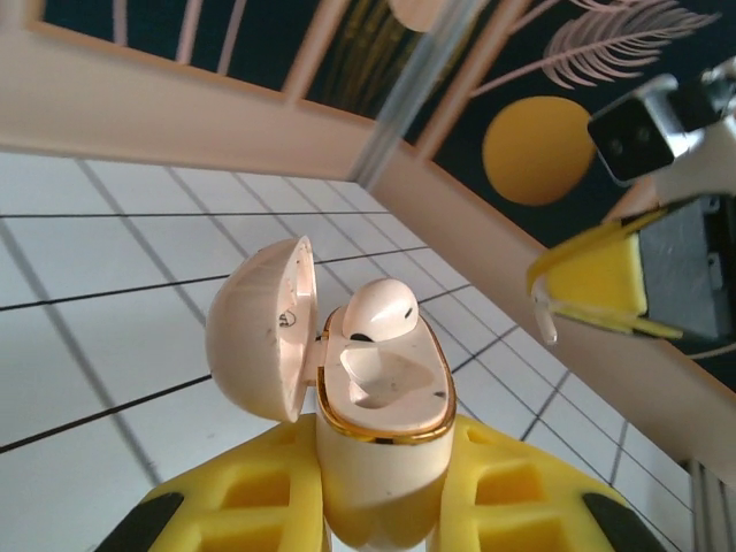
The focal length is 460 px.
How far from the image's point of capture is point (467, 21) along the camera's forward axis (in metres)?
0.781

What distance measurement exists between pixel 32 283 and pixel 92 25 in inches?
10.93

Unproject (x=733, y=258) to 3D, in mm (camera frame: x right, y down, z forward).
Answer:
(159, -9, 195)

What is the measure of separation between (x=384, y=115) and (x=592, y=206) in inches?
15.91

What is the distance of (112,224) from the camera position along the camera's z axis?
16.33 inches

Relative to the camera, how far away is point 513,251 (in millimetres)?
787

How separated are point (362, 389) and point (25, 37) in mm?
512

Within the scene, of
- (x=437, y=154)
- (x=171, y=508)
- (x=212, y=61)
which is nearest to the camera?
(x=171, y=508)

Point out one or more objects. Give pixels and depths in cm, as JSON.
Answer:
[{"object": "lid", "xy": [263, 331], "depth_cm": 6.7}, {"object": "case", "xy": [385, 414], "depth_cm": 6.6}, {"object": "empty socket", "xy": [385, 378], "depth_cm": 7.8}]

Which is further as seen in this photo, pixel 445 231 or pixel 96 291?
pixel 445 231

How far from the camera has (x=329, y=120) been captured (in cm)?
76.9

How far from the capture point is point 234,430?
31.1 cm

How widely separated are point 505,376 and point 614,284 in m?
0.405

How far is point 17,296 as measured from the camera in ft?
1.007

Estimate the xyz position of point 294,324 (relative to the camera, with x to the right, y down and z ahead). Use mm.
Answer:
(-14, 9, 91)

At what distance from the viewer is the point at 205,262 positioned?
0.441 metres

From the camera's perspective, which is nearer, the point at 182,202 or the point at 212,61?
the point at 182,202

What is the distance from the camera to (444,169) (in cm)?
84.1
